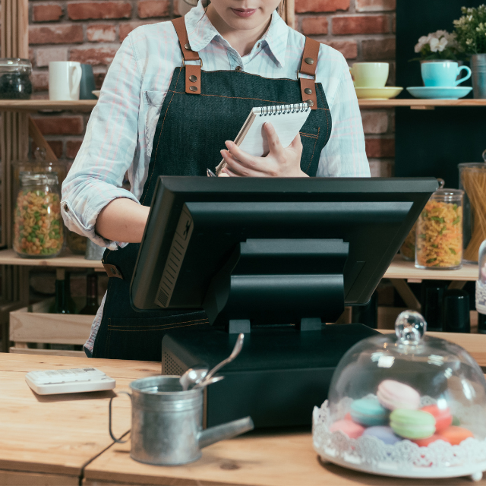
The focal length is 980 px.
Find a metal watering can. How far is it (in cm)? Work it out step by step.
Pixel: (171, 423)
Opposite edges: (109, 408), (250, 429)
Apparent size = √((250 − 109)² + (429 − 408)²) = 143 px
Actual size ≈ 16.5 cm
Depth = focal length × actual size ÷ apparent size = 980 × 16.5 ÷ 143 = 113.1 cm
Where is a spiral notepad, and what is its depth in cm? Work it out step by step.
Pixel: (279, 122)
Opposite edges: (216, 168), (308, 105)
Apparent size = √((308 − 216)² + (168 − 105)²) = 112 px
Actual size ≈ 17.2 cm
Depth = focal length × actual size ÷ apparent size = 980 × 17.2 ÷ 112 = 150.5 cm
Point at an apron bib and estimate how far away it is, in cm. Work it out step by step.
Pixel: (193, 157)
Opposite edges: (105, 355), (308, 42)
Apparent size = √((308 − 105)² + (355 − 42)²) = 373 px
Actual size ≈ 70.6 cm
Depth = focal length × actual size ÷ apparent size = 980 × 70.6 ÷ 373 = 185.5 cm
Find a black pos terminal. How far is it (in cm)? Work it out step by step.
Pixel: (269, 279)
Opposite edges: (162, 366), (433, 179)
Apparent size = √((433 − 162)² + (366 − 179)²) = 329 px
Actual size ≈ 43.1 cm
Depth = focal length × actual size ÷ apparent size = 980 × 43.1 ÷ 329 = 128.4 cm
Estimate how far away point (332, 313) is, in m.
1.375
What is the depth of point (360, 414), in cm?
113.0
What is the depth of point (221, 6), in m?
1.716
